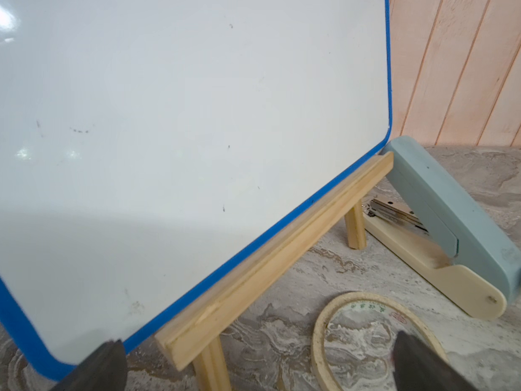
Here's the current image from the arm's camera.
shift to point the fingers at the whiteboard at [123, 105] (centimetres; positive means right and up):
-5.2, +6.5
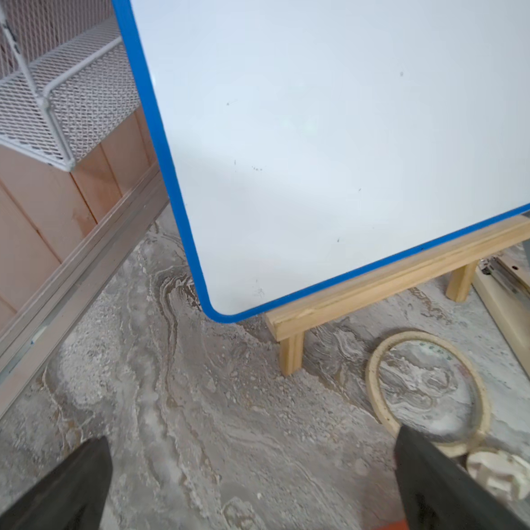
shift to point the fingers at the blue-framed whiteboard at [364, 139] (centimetres; count right and up as positive):
+6.0, +7.6
